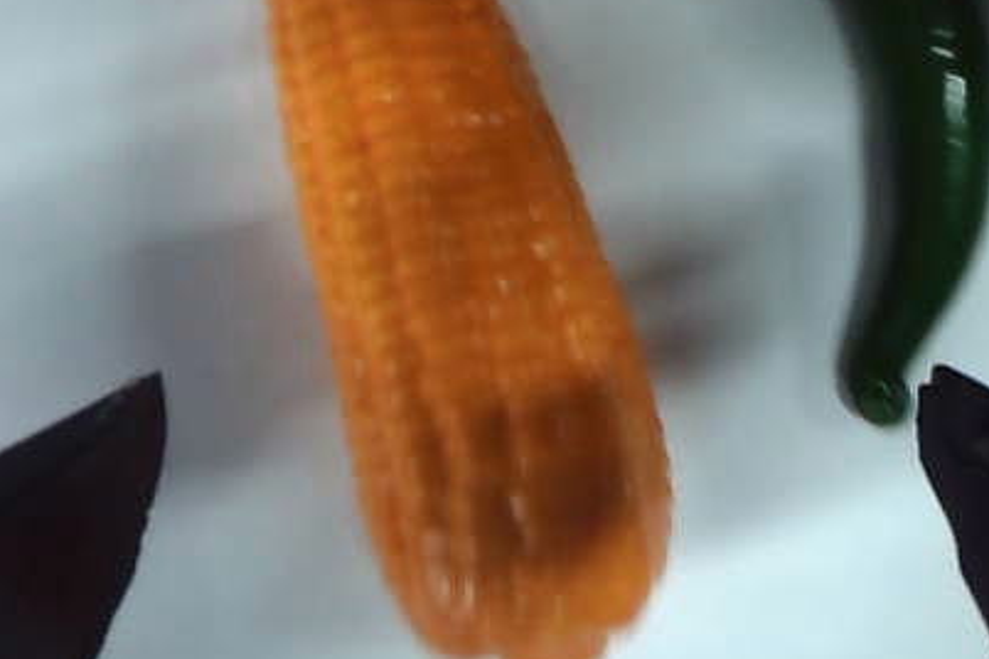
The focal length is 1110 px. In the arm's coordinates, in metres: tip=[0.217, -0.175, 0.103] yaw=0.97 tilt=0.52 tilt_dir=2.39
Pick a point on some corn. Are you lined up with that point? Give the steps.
Corn: pixel (493, 384)
Where the gripper would land: (530, 399)
Gap right in the picture ≈ -0.005 m
Gap up in the picture ≈ 0.002 m
Picture right, in the arm's axes = (cos(yaw), sin(yaw)) = (cos(0.97), sin(0.97)) = (0.565, 0.825)
Picture up, in the arm's axes = (-sin(yaw), cos(yaw)) = (-0.825, 0.565)
Move = gap right × picture right + gap up × picture up = -0.005 × (0.565, 0.825) + 0.002 × (-0.825, 0.565) = (-0.004, -0.003) m
Target = tip + move = (0.217, -0.175) + (-0.004, -0.003) = (0.213, -0.178) m
Distance to move = √((-0.004)² + (-0.003)²) = 0.005 m
Lined up (within 0.02 m)? 0.005 < 0.02, so yes
